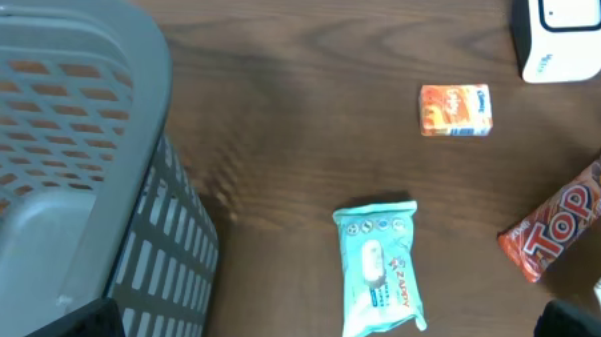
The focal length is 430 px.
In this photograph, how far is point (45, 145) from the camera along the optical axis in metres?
0.377

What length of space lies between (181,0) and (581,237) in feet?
1.892

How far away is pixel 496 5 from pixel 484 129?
0.202 m

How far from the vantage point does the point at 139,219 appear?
0.237 meters

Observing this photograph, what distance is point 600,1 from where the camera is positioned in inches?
17.60

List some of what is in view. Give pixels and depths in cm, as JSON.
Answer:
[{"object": "red Top bar", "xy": [569, 227], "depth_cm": 40.9}, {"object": "grey basket", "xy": [16, 171], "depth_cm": 42.8}]

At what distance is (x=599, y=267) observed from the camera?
0.408 meters

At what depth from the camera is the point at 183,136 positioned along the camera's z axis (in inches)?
20.62

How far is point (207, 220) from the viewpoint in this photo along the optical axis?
1.251 ft

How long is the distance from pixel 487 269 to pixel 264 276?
0.224 meters

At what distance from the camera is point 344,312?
0.403 m

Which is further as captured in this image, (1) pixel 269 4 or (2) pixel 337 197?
(1) pixel 269 4

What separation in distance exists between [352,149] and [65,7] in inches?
12.75

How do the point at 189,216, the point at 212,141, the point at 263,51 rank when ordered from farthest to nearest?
the point at 263,51 → the point at 212,141 → the point at 189,216

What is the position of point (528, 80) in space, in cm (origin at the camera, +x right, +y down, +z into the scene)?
(27.1, -10.5, 49.9)

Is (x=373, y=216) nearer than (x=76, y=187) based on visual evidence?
Yes

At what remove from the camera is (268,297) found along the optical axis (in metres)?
0.435

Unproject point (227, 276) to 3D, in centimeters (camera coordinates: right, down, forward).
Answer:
(-7.5, 11.1, 44.9)
